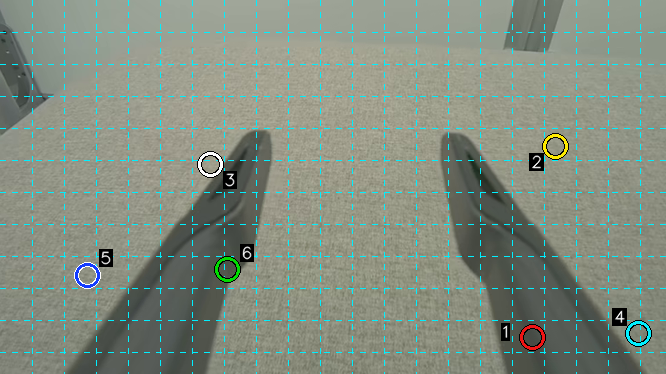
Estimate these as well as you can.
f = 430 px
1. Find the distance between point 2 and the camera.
That's 28.3 centimeters.
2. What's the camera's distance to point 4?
I'd say 19.5 centimeters.
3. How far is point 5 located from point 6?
It comes to 18.3 centimeters.
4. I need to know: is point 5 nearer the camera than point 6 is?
No
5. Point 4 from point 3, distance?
Roughly 24.8 centimeters.
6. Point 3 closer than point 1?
No
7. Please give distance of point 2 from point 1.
Roughly 25.1 centimeters.
